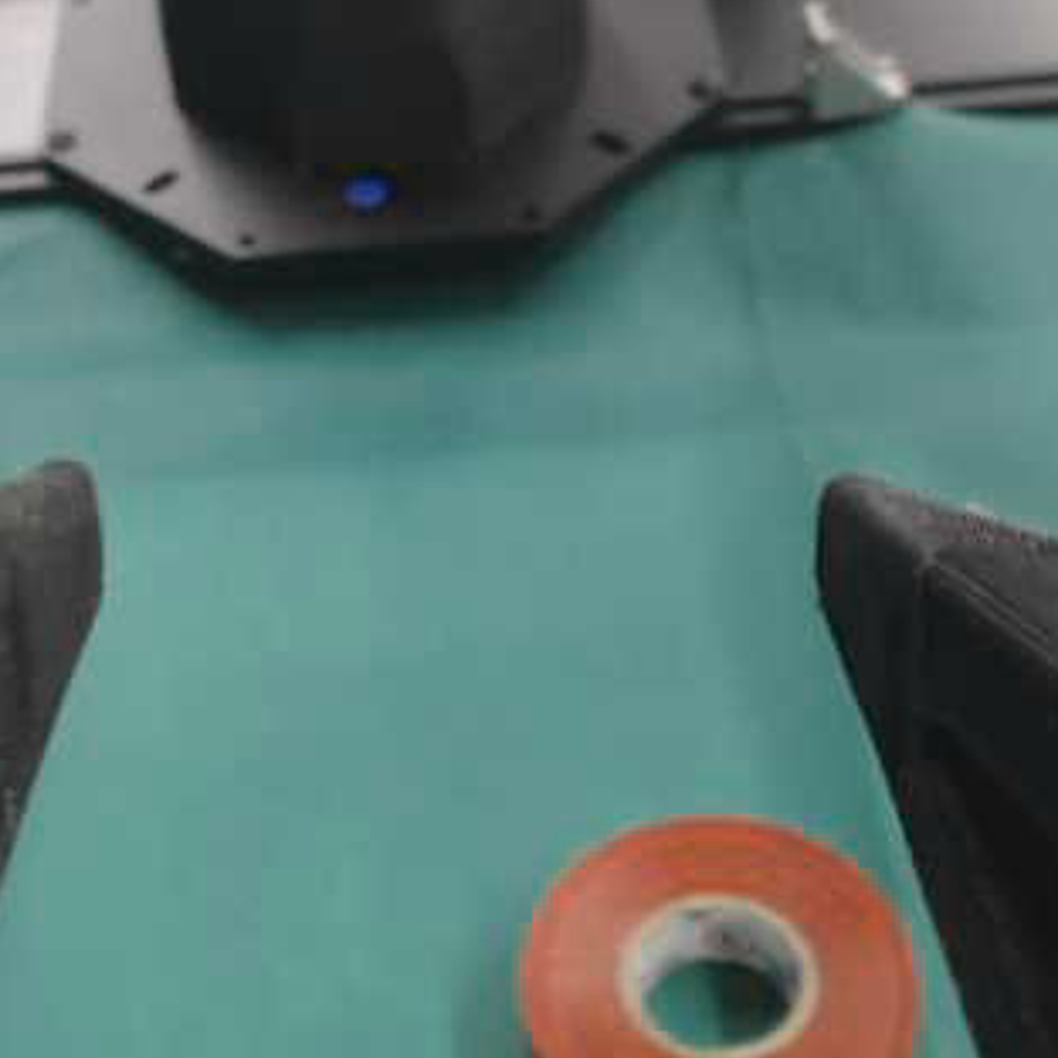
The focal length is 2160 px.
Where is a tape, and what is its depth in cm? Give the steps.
Location: (676, 893)
Opposite edges: (524, 992), (917, 982)
Size in pixels = √((917 - 524)² + (992 - 982)²) = 393 px
Actual size ≈ 7.3 cm
Distance = focal length × actual size / size in pixels = 2160 × 7.3 / 393 = 40.1 cm
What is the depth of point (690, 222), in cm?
61.1
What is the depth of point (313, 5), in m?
0.587
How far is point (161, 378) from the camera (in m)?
0.579
